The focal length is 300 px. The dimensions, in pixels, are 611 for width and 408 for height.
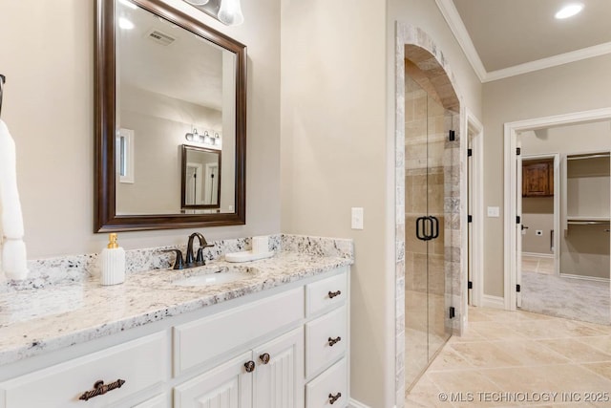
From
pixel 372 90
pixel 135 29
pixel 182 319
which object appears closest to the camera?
pixel 182 319

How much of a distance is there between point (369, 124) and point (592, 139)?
5.36 meters

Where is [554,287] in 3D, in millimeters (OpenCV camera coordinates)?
(3666, 1224, 4441)

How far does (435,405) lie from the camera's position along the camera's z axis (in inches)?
72.1

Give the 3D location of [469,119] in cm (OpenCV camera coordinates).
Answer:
(170, -87, 313)

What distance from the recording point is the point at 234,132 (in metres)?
1.81

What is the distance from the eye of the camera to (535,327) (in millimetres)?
2959

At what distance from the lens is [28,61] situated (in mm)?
1102

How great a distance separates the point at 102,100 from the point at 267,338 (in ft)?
3.95

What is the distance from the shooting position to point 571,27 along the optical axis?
106 inches

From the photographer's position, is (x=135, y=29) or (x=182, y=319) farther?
(x=135, y=29)

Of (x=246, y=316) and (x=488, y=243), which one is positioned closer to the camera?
(x=246, y=316)

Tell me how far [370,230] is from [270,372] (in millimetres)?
858

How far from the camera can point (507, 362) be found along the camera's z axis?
2.31 meters

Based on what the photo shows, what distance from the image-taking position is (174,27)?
153 centimetres

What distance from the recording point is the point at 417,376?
2127 millimetres

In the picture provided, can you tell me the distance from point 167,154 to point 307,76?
101 cm

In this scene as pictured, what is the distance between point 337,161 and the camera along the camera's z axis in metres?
1.81

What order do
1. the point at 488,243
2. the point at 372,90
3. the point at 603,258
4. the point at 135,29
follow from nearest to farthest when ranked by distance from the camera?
the point at 135,29 < the point at 372,90 < the point at 488,243 < the point at 603,258

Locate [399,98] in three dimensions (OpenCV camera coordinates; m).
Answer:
(0.53, -0.60, 1.71)

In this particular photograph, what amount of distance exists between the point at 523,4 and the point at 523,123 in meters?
1.40

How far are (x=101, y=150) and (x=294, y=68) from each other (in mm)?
1288

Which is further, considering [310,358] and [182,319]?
[310,358]
